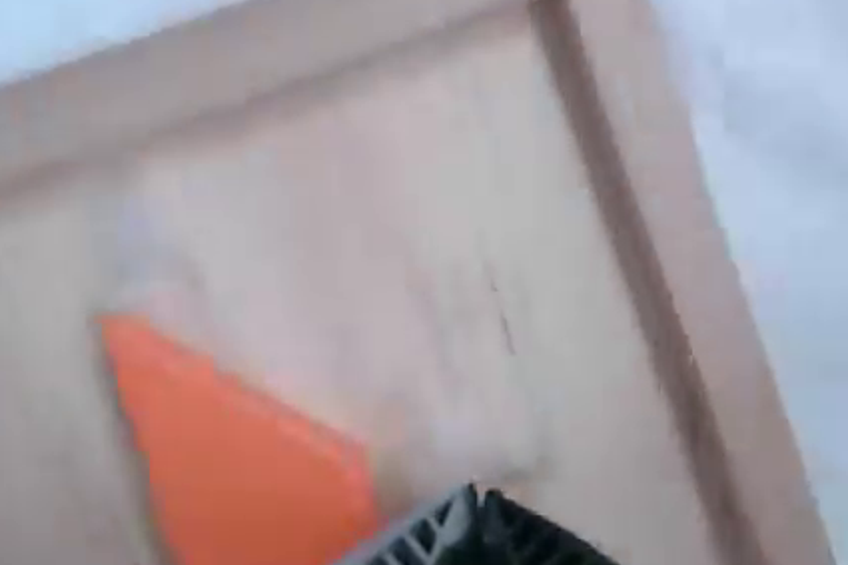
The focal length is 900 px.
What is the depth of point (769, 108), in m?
0.127
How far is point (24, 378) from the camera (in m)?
0.117
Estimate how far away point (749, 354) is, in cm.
12.8
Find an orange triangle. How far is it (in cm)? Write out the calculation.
Location: (224, 456)
Opposite edges: (148, 489), (324, 423)
Apparent size = sqrt((324 - 148)^2 + (489 - 423)^2) = 188 px
Real size: about 2.4 cm
Distance from the camera = focal length * real size / apparent size = 900 * 2.4 / 188 = 11.5 cm
